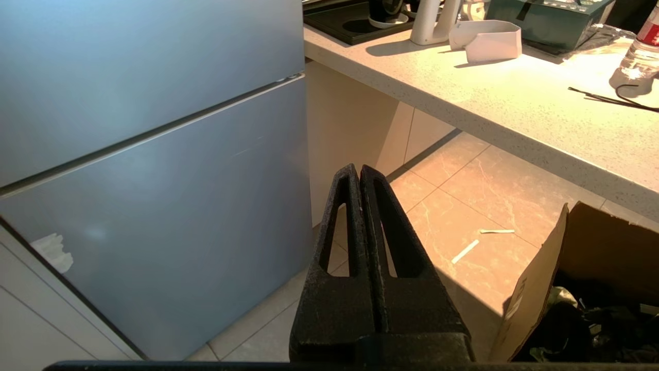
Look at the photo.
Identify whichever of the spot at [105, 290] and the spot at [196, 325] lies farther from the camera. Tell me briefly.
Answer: The spot at [196, 325] lies farther out.
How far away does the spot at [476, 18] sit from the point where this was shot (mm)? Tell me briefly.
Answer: Estimated at 796 mm.
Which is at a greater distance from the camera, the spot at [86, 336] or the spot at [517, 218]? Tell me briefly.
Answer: I'd go with the spot at [517, 218].
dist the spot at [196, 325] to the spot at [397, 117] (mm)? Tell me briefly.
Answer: Close to 1052 mm.
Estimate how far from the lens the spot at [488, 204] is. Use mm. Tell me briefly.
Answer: Around 1629 mm.
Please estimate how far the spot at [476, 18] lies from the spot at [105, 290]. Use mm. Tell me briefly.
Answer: approx 1052 mm
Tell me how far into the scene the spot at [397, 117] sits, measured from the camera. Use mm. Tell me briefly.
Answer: It's about 1383 mm away.
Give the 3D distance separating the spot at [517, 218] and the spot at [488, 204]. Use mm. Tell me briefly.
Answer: It's about 136 mm.
